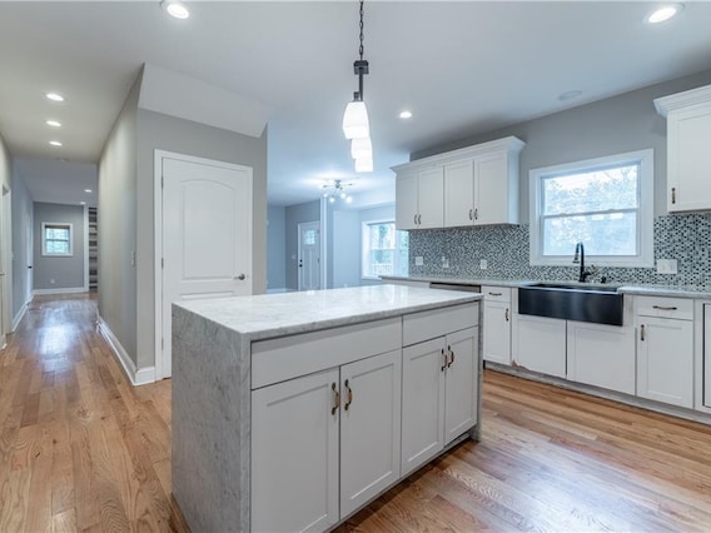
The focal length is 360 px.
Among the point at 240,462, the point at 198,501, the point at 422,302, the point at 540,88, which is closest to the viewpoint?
the point at 240,462

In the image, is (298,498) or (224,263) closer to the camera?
(298,498)

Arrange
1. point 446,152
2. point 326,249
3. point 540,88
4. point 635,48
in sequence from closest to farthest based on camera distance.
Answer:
point 635,48
point 540,88
point 446,152
point 326,249

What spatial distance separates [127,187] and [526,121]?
13.7 feet

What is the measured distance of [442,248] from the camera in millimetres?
4755

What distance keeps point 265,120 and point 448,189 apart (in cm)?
219

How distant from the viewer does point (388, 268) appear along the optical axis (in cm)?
816

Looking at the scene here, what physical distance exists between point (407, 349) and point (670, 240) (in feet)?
9.08

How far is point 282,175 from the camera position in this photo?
6.57 metres

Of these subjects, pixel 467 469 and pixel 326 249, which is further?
pixel 326 249

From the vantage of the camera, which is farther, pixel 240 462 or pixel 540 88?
pixel 540 88

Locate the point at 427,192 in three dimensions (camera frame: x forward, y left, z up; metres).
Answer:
(4.52, -0.88, 0.92)

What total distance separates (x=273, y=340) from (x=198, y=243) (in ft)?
8.47

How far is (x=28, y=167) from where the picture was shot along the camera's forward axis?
621 centimetres

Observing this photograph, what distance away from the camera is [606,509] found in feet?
5.54

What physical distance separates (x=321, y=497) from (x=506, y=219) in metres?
3.31

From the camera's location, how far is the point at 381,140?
4.57m

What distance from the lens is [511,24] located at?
2.35 m

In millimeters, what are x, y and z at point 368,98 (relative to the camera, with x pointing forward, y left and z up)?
(3351, -116, 1554)

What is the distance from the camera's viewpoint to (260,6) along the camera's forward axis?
2.12 m

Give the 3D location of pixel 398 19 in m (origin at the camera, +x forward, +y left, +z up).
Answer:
(2.25, -0.26, 1.52)

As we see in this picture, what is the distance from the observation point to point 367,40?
8.04 feet

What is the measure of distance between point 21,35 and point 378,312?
311 centimetres
